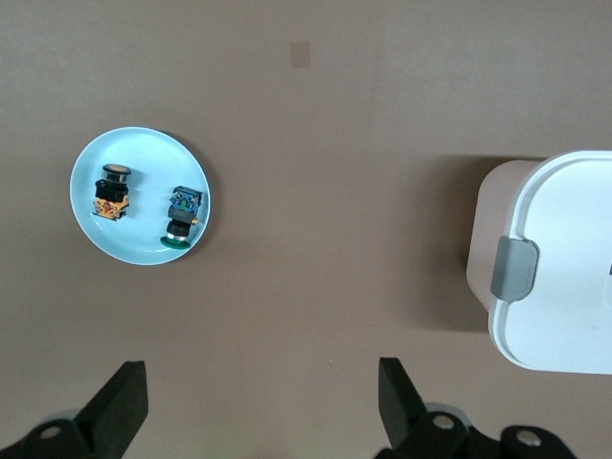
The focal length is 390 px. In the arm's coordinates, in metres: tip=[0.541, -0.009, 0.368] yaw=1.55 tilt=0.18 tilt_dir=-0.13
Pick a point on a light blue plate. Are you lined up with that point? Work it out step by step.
Light blue plate: pixel (161, 165)
Going straight down, the gripper lands at: (288, 192)
Gap right in the image ~ -0.167 m
Gap up in the image ~ 0.039 m
Image right, in the arm's axes = (cos(yaw), sin(yaw)) = (cos(1.55), sin(1.55)) = (0.021, 1.000)
Image up, in the arm's axes = (-sin(yaw), cos(yaw)) = (-1.000, 0.021)
Move = gap right * image right + gap up * image up = -0.167 * (0.021, 1.000) + 0.039 * (-1.000, 0.021) = (-0.043, -0.166) m
New position = tip + move = (0.541, -0.009) + (-0.043, -0.166) = (0.498, -0.175) m
Distance to move = sqrt((-0.043)**2 + (-0.166)**2) = 0.171 m
Lined up (within 0.02 m)? 0.171 >= 0.02, so no
